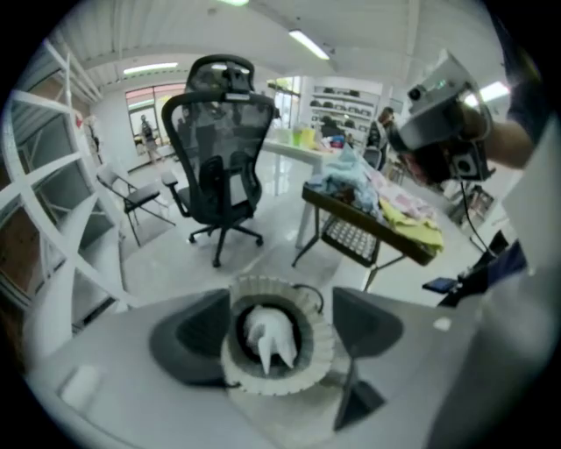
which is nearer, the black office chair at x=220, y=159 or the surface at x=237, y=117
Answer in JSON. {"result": "surface at x=237, y=117"}
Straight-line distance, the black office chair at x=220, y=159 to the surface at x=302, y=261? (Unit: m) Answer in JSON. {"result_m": 0.895}
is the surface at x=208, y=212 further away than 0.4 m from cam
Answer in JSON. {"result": true}
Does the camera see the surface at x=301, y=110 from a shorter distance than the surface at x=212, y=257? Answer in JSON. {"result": false}
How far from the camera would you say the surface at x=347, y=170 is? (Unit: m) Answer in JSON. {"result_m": 0.451}
